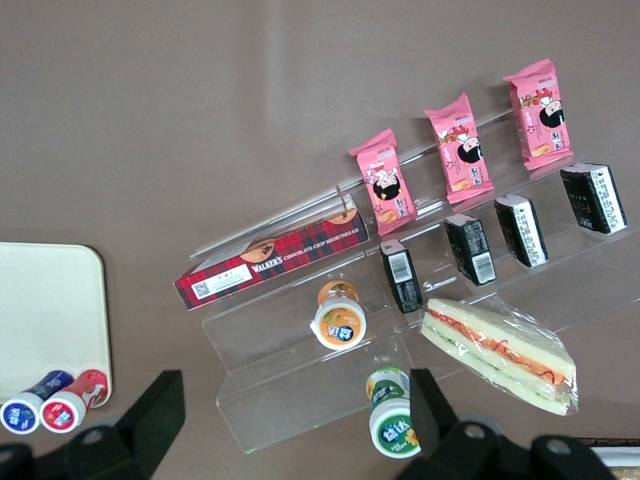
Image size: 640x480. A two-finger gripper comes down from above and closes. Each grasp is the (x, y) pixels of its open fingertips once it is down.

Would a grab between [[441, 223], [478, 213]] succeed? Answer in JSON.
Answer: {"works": true}

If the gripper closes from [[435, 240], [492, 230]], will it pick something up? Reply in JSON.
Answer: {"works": true}

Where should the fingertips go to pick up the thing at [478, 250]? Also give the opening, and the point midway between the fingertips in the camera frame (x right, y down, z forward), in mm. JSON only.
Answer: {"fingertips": [[446, 254], [489, 239]], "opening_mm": 52, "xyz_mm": [166, 8, 445]}

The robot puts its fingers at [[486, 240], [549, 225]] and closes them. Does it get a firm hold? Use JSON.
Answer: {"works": true}

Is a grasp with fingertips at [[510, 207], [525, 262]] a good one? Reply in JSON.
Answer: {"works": false, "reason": "too_narrow"}

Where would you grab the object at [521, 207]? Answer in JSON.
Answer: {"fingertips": [[492, 234], [539, 218]]}

